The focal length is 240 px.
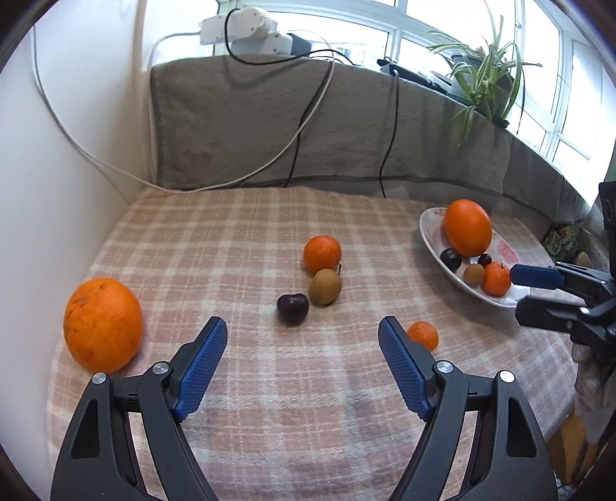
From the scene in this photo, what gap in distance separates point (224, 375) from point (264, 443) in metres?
0.054

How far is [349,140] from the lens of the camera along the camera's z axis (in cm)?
31.5

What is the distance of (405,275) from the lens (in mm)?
234

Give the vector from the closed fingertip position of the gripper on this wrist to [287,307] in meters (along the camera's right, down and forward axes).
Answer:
(-0.012, 0.003, 0.043)

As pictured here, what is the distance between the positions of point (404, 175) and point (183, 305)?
1.229 feet

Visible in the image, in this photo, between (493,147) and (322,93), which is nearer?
(322,93)

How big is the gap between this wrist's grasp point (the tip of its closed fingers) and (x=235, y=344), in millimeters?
65

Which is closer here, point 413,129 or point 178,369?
point 178,369

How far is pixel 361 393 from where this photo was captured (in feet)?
0.463

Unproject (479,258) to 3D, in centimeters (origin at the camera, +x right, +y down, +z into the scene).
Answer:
(22.5, 0.3, 24.3)

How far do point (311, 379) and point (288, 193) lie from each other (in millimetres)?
246

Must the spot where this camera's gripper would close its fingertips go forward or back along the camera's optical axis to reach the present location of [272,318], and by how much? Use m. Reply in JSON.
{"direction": "forward", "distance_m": 0.052}

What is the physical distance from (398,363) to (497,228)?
455mm

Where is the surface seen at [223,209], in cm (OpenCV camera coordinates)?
(-10.1, -6.0, 28.3)

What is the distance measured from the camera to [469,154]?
330 mm

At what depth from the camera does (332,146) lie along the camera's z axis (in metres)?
0.320

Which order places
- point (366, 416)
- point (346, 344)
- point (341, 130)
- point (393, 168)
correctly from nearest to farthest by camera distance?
1. point (366, 416)
2. point (346, 344)
3. point (341, 130)
4. point (393, 168)

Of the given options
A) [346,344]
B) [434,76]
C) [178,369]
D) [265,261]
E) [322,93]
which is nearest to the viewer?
[178,369]

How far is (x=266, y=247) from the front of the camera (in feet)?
0.791

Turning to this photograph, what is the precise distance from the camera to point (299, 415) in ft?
0.417

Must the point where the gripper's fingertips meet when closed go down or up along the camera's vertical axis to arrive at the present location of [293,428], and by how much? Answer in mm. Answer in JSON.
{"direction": "down", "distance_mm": 73}

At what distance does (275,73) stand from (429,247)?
0.920 ft

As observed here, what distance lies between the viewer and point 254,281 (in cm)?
20.7

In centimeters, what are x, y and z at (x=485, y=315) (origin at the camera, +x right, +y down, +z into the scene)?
(20.2, 6.5, 20.0)

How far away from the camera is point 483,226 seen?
227mm

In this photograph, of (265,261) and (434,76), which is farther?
(434,76)

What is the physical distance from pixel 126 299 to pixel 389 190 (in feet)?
1.312
